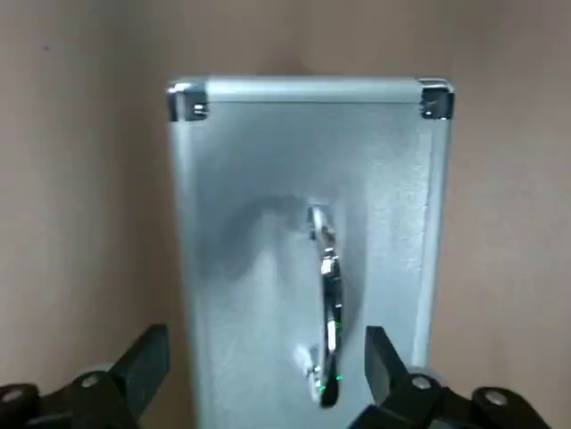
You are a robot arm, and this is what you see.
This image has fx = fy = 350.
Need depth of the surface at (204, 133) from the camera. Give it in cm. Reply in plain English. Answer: The surface at (204, 133) is at a depth of 17.3 centimetres.
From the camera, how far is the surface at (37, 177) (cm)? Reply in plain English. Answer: From where the picture was taken, the surface at (37, 177) is about 32.3 centimetres away.
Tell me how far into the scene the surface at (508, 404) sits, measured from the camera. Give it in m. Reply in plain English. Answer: The range from the camera to the surface at (508, 404) is 0.087 metres.
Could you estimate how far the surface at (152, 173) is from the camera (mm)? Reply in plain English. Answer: The camera sees the surface at (152, 173) at a depth of 332 millimetres.
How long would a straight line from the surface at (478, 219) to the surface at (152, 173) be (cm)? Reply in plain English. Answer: Between the surface at (478, 219) and the surface at (152, 173), the distance is 34.2 centimetres.
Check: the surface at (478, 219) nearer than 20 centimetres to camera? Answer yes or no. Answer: no
